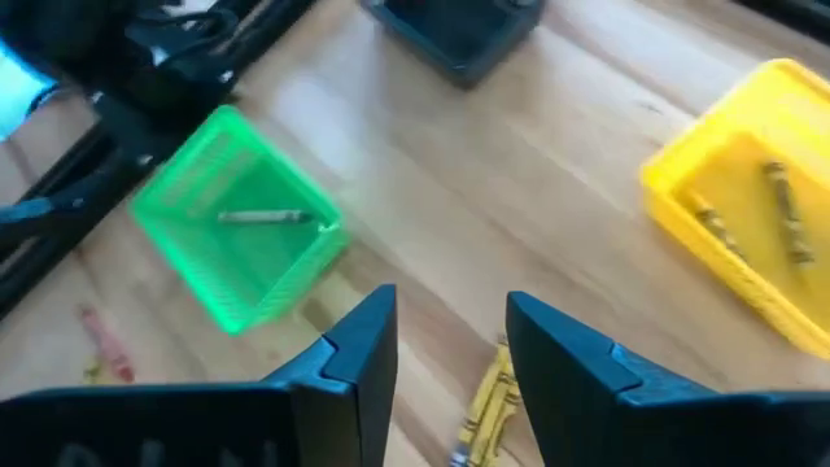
[request] How much do the fingers need to go left or right to get in line with the yellow bin located at (752, 247) in centimetres?
[reply] right by 20.4 cm
[request] After going 30 cm forward, am I still short of the yellow bin located at (752, 247)? True or false?
[reply] false
